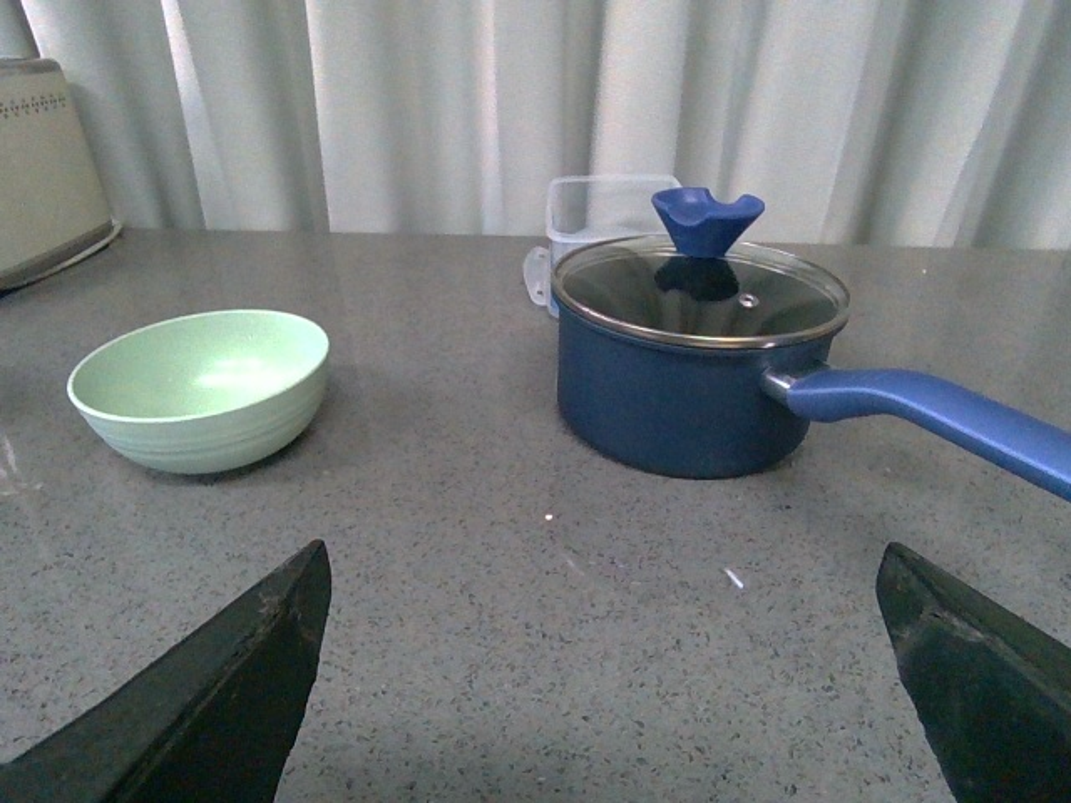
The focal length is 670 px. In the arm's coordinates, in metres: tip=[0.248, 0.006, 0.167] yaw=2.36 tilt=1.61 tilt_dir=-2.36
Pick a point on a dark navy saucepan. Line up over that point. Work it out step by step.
Dark navy saucepan: at (696, 377)
Where the gripper would land: below the image
Error right in the image ≈ 0.071 m
Error up in the image ≈ 0.227 m
Image right, in the arm's axes = (cos(yaw), sin(yaw)) = (cos(2.36), sin(2.36)) = (-0.710, 0.704)
Image up, in the arm's axes = (-sin(yaw), cos(yaw)) = (-0.704, -0.710)
Move = error right × image right + error up × image up = 0.071 × (-0.710, 0.704) + 0.227 × (-0.704, -0.710) = (-0.210, -0.111) m
New position = tip + move = (0.248, 0.006) + (-0.210, -0.111) = (0.038, -0.105) m
Distance to move = √((-0.210)² + (-0.111)²) = 0.238 m
Lined up already (within 0.02 m)? 0.238 ≥ 0.02, so no
